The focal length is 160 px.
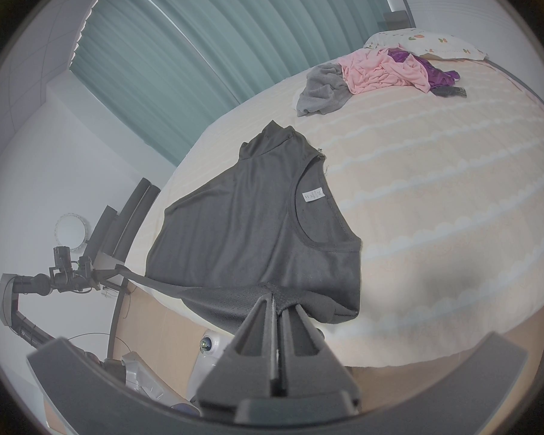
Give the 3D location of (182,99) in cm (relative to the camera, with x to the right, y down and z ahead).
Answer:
(-105.2, -138.1, 139.4)

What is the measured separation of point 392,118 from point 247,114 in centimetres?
78.6

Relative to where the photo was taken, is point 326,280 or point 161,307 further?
point 161,307

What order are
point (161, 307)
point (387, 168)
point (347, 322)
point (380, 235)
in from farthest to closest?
1. point (161, 307)
2. point (387, 168)
3. point (380, 235)
4. point (347, 322)

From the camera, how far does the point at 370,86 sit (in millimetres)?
313

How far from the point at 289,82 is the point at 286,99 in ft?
1.386

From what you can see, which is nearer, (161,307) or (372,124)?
(372,124)

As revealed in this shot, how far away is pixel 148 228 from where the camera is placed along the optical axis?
0.679 metres

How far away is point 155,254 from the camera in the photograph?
0.445 metres

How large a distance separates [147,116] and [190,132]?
69.6cm

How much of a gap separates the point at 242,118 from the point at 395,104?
2.536 feet

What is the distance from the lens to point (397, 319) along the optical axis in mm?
108

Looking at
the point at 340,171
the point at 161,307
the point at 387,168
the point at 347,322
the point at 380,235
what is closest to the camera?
the point at 347,322

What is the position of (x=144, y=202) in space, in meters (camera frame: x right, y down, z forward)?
(-1.802, -0.200, 1.832)

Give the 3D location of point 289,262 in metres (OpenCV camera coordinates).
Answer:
(0.023, 0.059, 0.199)

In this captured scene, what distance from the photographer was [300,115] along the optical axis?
40.8 cm

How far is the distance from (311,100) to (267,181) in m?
0.285

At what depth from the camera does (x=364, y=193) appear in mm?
196

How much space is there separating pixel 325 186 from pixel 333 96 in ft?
0.949

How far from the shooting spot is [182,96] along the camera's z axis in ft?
4.473

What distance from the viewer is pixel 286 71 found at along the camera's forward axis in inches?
42.79

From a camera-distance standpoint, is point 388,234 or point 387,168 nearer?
point 388,234

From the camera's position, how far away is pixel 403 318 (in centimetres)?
10.5
